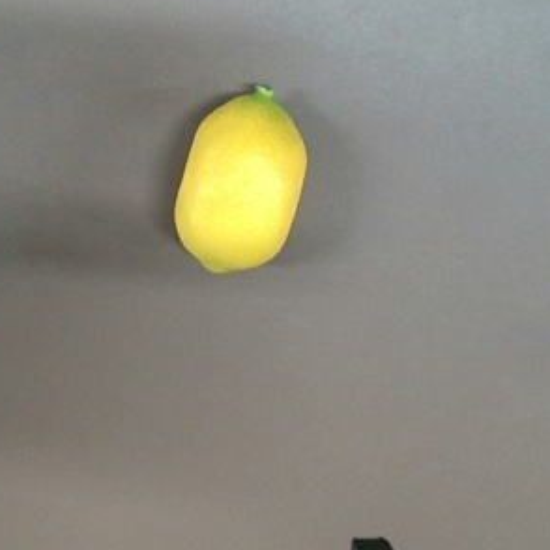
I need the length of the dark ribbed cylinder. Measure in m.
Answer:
not visible
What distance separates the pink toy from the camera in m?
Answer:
not found
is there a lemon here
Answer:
yes
